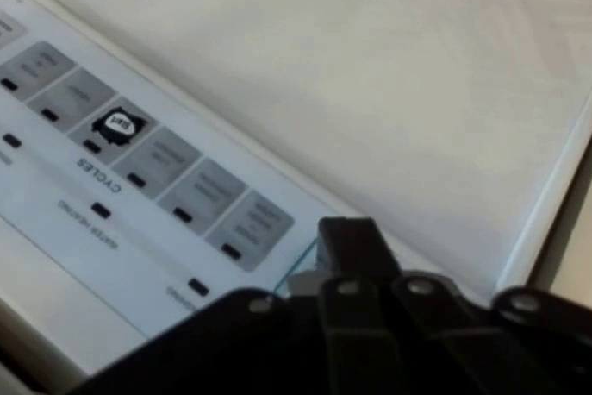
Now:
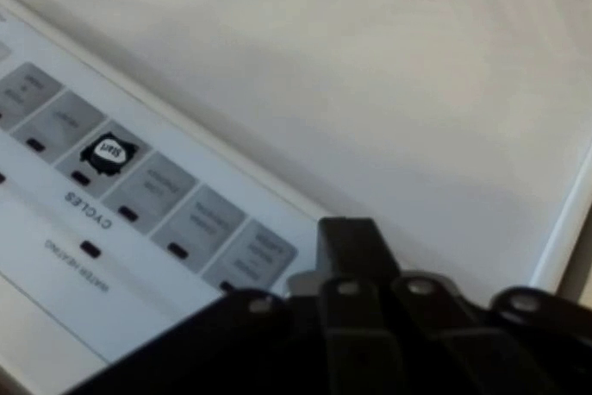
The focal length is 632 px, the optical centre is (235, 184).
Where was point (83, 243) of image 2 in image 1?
[94, 205]
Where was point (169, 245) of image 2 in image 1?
[174, 209]
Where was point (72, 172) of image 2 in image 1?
[84, 141]
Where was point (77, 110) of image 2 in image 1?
[89, 86]
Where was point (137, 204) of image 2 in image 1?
[145, 172]
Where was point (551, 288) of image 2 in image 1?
[526, 267]
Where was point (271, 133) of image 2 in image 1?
[269, 117]
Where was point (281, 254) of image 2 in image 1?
[279, 222]
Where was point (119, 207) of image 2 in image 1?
[128, 174]
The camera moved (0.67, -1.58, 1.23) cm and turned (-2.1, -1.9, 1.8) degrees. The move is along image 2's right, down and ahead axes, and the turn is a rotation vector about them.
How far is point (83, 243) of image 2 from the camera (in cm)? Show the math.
In image 1: (94, 205)
Lens distortion: small
Without the rotation = (94, 205) rotated by (2.1, 1.9, -1.8) degrees = (116, 186)
Shift in y = 186 − 243 = -57 px
Pixels from centre = 186 − 184 = 2 px
Depth = (focal length × move down − pixels from centre × move ahead) / shift = (632 × (-1.58) − 2 × 1.23) / (-57) = (-998.56 − 2.46) / (-57) = -1001.02 / (-57) = 17.6 cm
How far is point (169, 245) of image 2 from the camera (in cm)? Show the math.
In image 1: (174, 209)
Lens distortion: small
Without the rotation = (174, 209) rotated by (2.1, 1.9, -1.8) degrees = (196, 187)
Shift in y = 187 − 245 = -58 px
Pixels from centre = 187 − 184 = 3 px
Depth = (focal length × move down − pixels from centre × move ahead) / shift = (632 × (-1.58) − 3 × 1.23) / (-58) = (-998.56 − 3.69) / (-58) = -1002.25 / (-58) = 17.3 cm
